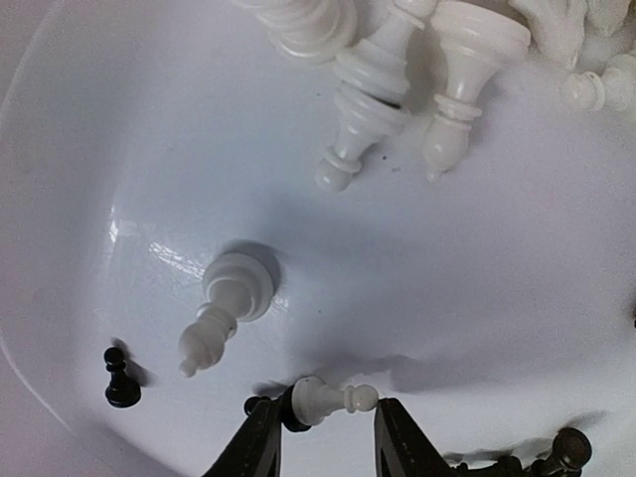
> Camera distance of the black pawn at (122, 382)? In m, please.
0.11 m
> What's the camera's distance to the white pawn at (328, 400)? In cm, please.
9 cm
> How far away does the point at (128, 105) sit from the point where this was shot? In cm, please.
7 cm
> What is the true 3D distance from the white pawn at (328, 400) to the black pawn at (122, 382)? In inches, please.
3 in
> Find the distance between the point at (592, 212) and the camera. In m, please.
0.07 m
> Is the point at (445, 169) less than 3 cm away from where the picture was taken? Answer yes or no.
no
